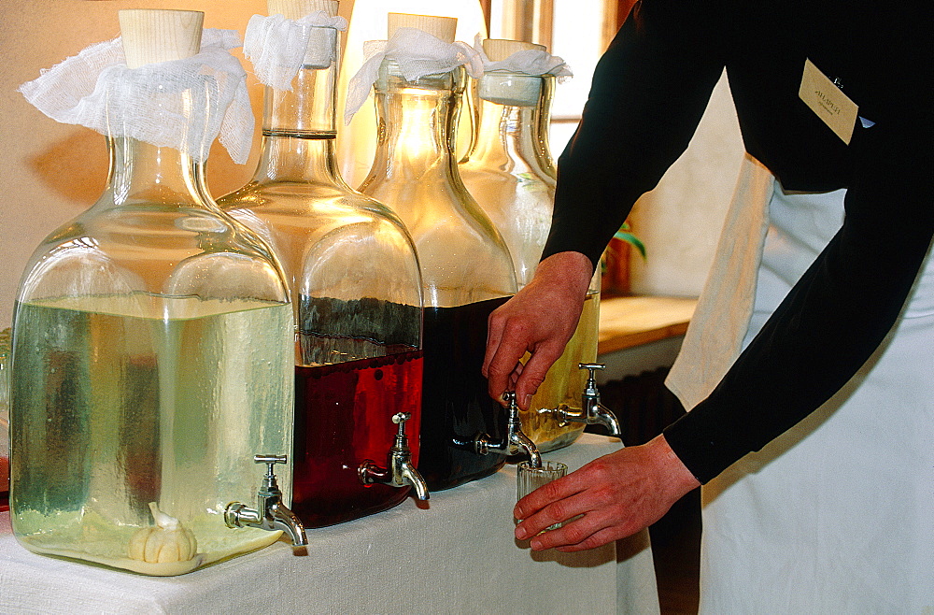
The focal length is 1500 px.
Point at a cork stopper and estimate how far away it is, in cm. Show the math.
Pixel: (159, 35)
Endpoints: (121, 37), (201, 31)
Span in the image = √((201 − 121)² + (37 − 31)²) = 80 px
Actual span ≈ 6.6 cm
Distance = focal length × actual span / span in the image = 1500 × 6.6 / 80 = 123.8 cm
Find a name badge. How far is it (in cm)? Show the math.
Pixel: (827, 102)
Endpoints: (804, 61), (852, 136)
Span in the image = √((852 − 804)² + (136 − 61)²) = 89 px
Actual span ≈ 9.3 cm
Distance = focal length × actual span / span in the image = 1500 × 9.3 / 89 = 156.7 cm
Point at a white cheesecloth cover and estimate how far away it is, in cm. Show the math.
Pixel: (153, 97)
Endpoints: (21, 86), (248, 105)
Span in the image = √((248 − 21)² + (105 − 86)²) = 228 px
Actual span ≈ 19.5 cm
Distance = focal length × actual span / span in the image = 1500 × 19.5 / 228 = 128.3 cm
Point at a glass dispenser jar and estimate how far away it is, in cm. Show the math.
Pixel: (150, 347)
Endpoints: (136, 571), (169, 15)
Span in the image = √((169 − 136)² + (571 − 15)²) = 557 px
Actual span ≈ 46.4 cm
Distance = focal length × actual span / span in the image = 1500 × 46.4 / 557 = 125.0 cm
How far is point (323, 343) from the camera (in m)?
1.42
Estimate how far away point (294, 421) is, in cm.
135.3
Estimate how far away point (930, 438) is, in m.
1.79
